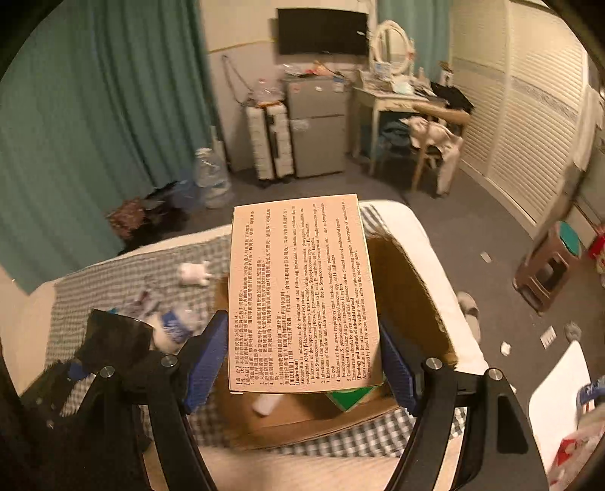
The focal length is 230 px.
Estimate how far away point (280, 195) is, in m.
1.672
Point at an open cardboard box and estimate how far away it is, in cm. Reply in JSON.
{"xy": [408, 302], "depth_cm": 32.8}
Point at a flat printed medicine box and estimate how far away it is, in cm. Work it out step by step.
Position in the image: (301, 295)
Edges: (228, 297), (374, 291)
Span in pixels = √((374 − 228)² + (297 − 291)²) = 146 px
True span ≈ 7.0 cm
Distance = focal length × true span ÷ span in pixels = 230 × 7.0 ÷ 146 = 11.0 cm
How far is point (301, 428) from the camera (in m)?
0.252
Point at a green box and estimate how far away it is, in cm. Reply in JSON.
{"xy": [350, 399], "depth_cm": 26.8}
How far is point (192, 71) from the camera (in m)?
1.207
